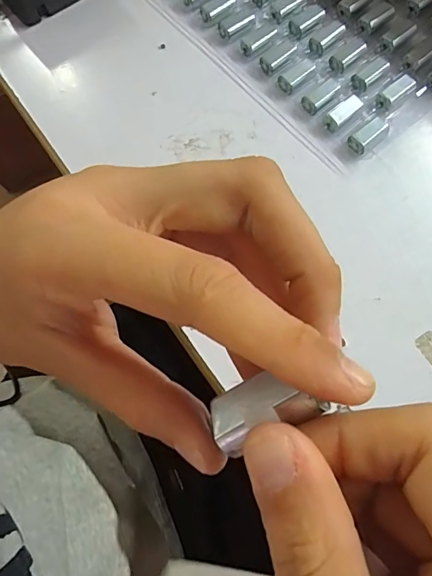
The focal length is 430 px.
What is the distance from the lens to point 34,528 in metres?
0.271

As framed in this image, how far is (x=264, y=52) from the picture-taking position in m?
0.316

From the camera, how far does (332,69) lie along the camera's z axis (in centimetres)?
30.7

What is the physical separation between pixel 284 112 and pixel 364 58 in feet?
0.246

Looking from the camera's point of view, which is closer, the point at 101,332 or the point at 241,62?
the point at 101,332

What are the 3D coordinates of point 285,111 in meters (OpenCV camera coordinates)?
(0.052, -0.133, 0.308)

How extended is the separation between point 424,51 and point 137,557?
0.447 metres

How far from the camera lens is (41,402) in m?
0.401

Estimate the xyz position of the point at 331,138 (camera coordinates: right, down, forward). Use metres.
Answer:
(0.083, -0.107, 0.296)

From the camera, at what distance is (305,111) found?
0.302 metres

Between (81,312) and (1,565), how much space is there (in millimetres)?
178

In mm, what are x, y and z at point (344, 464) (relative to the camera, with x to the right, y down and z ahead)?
(29, 39, 96)

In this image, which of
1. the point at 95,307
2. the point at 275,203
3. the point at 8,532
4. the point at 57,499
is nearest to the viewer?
the point at 275,203

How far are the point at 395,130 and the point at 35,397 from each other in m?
0.378

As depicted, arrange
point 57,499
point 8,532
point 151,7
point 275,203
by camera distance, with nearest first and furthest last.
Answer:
point 275,203, point 8,532, point 57,499, point 151,7

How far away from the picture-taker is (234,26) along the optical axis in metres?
0.323

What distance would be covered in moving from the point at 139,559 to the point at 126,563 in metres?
0.015

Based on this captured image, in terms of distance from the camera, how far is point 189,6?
336 millimetres

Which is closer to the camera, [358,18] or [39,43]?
[358,18]

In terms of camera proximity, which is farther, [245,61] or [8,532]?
[245,61]

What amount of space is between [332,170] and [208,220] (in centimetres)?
21.5

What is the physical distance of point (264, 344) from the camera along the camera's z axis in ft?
0.292

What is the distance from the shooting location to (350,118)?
293 mm
